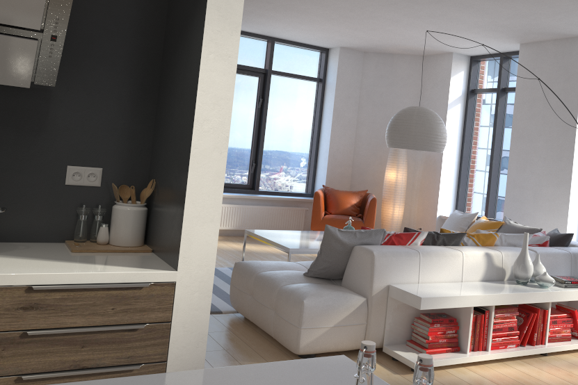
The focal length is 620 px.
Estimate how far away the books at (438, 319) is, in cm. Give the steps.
Endpoints: (420, 317), (456, 319)
Physical size ≈ 25.5 cm
Apparent size = √((456 − 420)² + (319 − 317)²) = 36 px
Depth = focal length × physical size / apparent size = 620 × 25.5 / 36 = 439.2 cm
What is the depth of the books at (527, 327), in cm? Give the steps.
Endpoints: (525, 304), (525, 345)
Physical size ≈ 31.5 cm
Apparent size = 345 − 304 = 41 px
Depth = focal length × physical size / apparent size = 620 × 31.5 / 41 = 476.3 cm
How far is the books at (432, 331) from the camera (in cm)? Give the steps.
Endpoints: (413, 329), (457, 331)
Physical size ≈ 31.4 cm
Apparent size = √((457 − 413)² + (331 − 329)²) = 44 px
Depth = focal length × physical size / apparent size = 620 × 31.4 / 44 = 442.5 cm
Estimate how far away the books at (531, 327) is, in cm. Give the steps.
Endpoints: (529, 304), (531, 345)
Physical size ≈ 31.0 cm
Apparent size = √((531 − 529)² + (345 − 304)²) = 41 px
Depth = focal length × physical size / apparent size = 620 × 31.0 / 41 = 468.8 cm
